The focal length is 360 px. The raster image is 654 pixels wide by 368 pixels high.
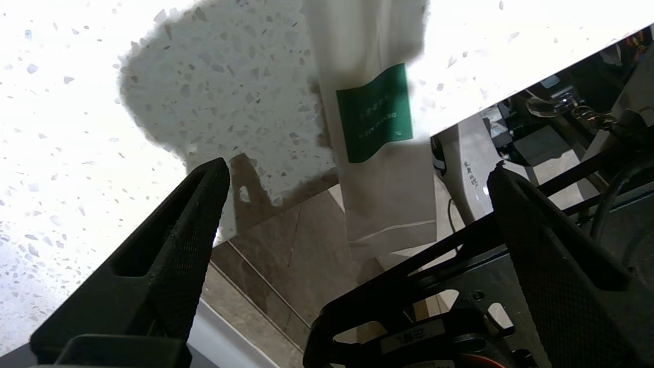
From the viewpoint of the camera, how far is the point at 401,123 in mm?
133

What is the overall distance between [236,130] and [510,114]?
35.70 inches

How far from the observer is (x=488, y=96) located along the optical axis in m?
0.13

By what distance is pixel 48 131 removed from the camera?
5.60 inches

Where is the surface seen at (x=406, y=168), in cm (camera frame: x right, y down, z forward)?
(3.1, -0.6, 14.3)

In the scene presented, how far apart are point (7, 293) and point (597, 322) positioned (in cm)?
26.0

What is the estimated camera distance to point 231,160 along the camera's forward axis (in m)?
0.14

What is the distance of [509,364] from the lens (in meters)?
0.20

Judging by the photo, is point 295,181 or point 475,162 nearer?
point 295,181

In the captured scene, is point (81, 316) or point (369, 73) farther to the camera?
point (369, 73)

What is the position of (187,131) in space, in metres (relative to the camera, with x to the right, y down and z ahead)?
(-0.055, -0.020, 0.140)

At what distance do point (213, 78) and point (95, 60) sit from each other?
0.137ft

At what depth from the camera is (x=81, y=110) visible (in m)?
0.14

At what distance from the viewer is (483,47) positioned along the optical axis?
0.12 m

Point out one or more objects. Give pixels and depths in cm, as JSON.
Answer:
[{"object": "tabletop", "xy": [61, 128], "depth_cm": 14.1}, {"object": "green-labelled packet", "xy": [374, 117], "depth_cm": 12.6}]

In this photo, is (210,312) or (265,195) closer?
(265,195)

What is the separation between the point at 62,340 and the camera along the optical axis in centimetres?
6.0

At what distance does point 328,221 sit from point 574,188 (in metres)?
0.86
